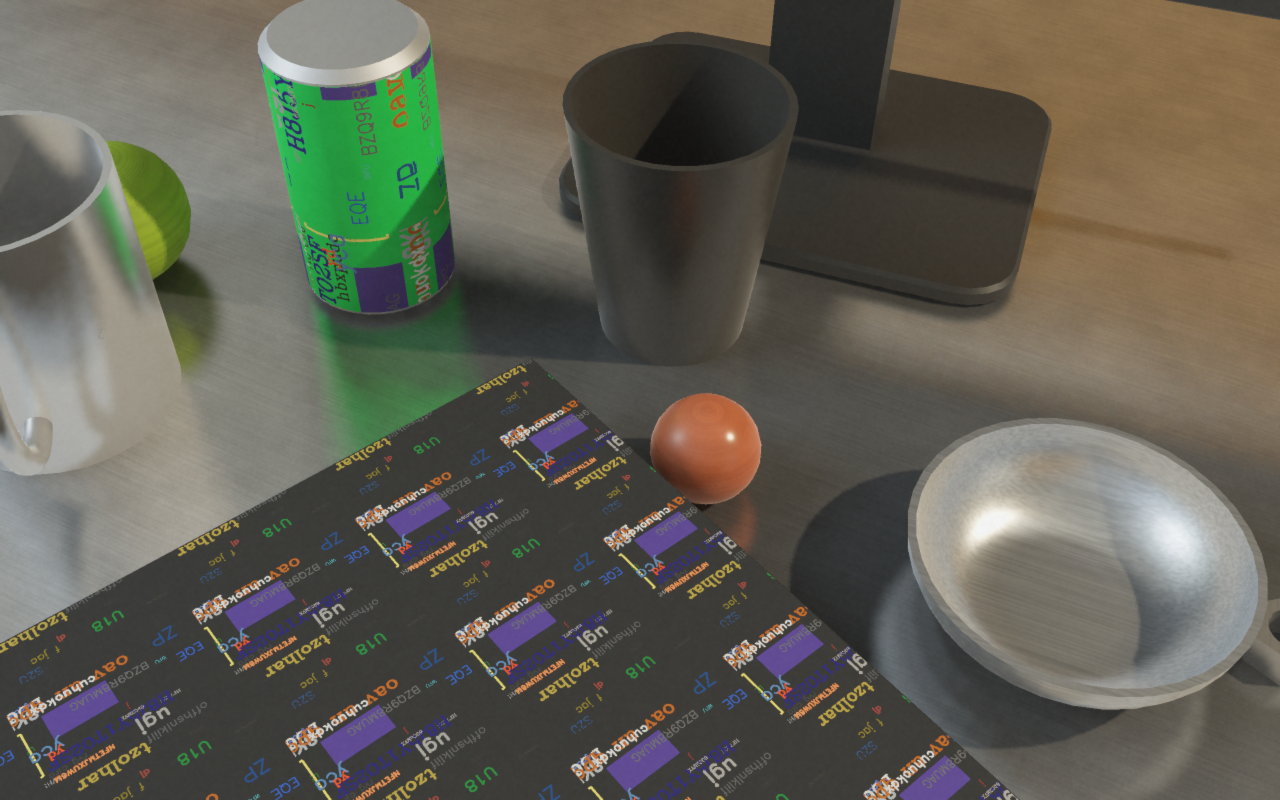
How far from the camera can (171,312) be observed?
0.576 meters

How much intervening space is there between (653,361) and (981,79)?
11.38 inches

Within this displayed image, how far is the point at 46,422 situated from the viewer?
0.490m

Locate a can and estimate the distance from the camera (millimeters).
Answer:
(361, 150), 512 millimeters

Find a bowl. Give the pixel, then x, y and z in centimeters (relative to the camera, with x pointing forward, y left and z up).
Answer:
(1085, 563), at (48.1, -16.3, -6.0)

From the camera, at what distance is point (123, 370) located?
1.639ft

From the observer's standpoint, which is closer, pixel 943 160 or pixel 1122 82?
pixel 943 160

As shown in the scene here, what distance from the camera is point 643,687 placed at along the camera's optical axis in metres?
0.398

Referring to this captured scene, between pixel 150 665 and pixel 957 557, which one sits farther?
pixel 957 557

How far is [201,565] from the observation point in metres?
0.428

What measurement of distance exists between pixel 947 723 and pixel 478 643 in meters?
0.159

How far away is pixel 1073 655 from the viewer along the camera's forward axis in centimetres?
45.3

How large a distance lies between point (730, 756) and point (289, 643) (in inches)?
5.50

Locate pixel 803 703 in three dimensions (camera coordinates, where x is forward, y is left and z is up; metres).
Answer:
(0.395, -0.049, -0.091)

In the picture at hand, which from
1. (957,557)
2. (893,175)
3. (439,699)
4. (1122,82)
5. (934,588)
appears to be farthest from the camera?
(1122,82)

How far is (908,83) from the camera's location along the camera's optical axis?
0.695 meters

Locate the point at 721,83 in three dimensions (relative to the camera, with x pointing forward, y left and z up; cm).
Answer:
(53.6, -3.3, 12.9)

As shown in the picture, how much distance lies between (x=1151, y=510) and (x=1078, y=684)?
0.102m

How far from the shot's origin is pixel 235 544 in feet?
1.423
